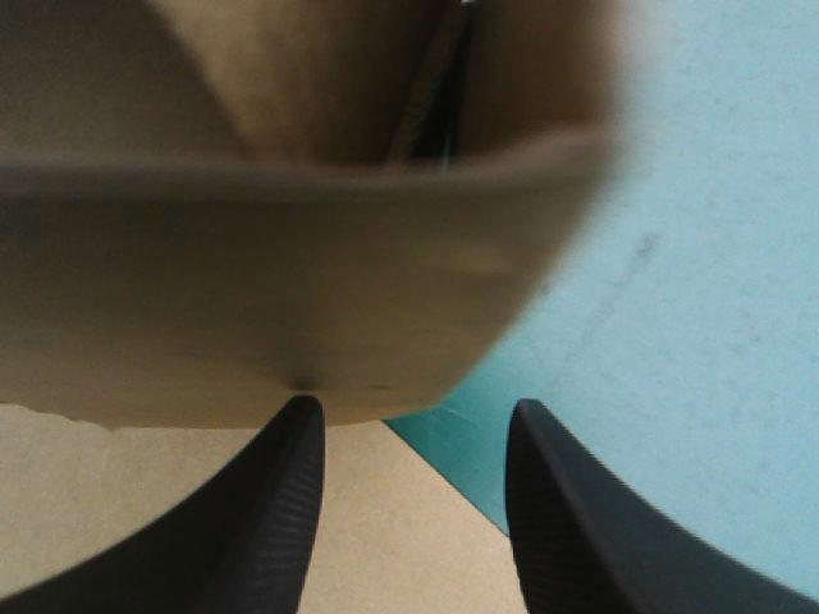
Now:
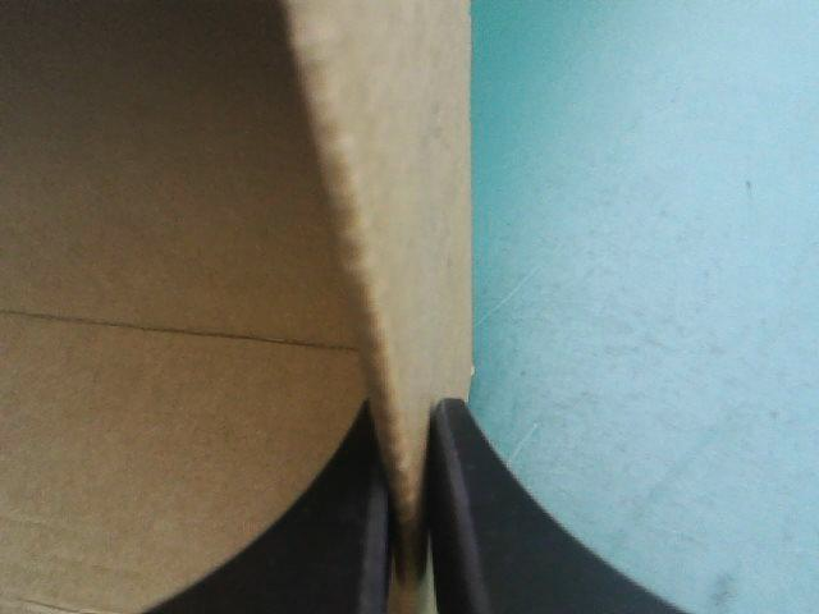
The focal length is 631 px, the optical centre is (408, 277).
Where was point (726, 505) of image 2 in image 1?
[667, 177]
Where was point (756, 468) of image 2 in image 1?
[700, 146]
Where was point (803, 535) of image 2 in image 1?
[730, 203]
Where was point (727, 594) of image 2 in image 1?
[655, 250]
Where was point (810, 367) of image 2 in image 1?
[767, 55]
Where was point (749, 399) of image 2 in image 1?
[706, 83]
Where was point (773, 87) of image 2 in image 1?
out of view
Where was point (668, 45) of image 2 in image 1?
out of view
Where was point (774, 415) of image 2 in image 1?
[726, 98]
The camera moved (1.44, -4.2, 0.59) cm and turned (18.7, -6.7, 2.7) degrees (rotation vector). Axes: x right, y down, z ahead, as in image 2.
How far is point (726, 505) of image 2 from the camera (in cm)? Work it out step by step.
Same point in image 1: (667, 177)
Lens distortion: small
With the camera's turn undone = (667, 177) rotated by (-18.7, 6.7, -2.7) degrees = (758, 370)
Shift in y = 370 - 505 = -135 px
Pixels from centre = 370 - 277 = 93 px
Depth = (focal length * move down - pixels from centre * move ahead) / shift = (631 * (-4.2) - 93 * 0.59) / (-135) = (-2650.2 - 54.87) / (-135) = -2705.07 / (-135) = 20.0 cm
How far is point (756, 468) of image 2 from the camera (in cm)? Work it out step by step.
Same point in image 1: (700, 146)
Lens distortion: small
With the camera's turn undone = (700, 146) rotated by (-18.7, 6.7, -2.7) degrees = (787, 337)
Shift in y = 337 - 468 = -131 px
Pixels from centre = 337 - 277 = 60 px
Depth = (focal length * move down - pixels from centre * move ahead) / shift = (631 * (-4.2) - 60 * 0.59) / (-131) = (-2650.2 - 35.4) / (-131) = -2685.6 / (-131) = 20.5 cm
